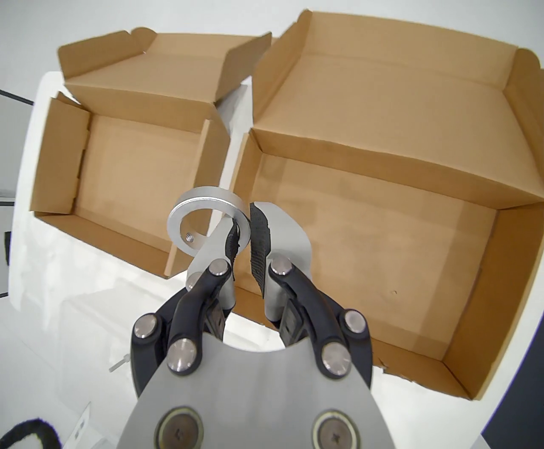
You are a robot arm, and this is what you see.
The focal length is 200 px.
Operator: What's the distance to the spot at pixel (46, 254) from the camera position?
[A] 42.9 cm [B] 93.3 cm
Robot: A
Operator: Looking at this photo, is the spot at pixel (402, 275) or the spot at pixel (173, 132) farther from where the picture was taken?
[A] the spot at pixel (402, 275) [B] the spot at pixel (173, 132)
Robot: B
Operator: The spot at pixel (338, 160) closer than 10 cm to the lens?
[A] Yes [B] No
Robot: B
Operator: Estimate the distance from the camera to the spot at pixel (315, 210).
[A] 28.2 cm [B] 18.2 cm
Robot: A
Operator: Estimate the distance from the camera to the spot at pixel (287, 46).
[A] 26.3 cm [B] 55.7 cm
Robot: A
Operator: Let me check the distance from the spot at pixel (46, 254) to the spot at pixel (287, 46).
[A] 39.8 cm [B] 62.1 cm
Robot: B
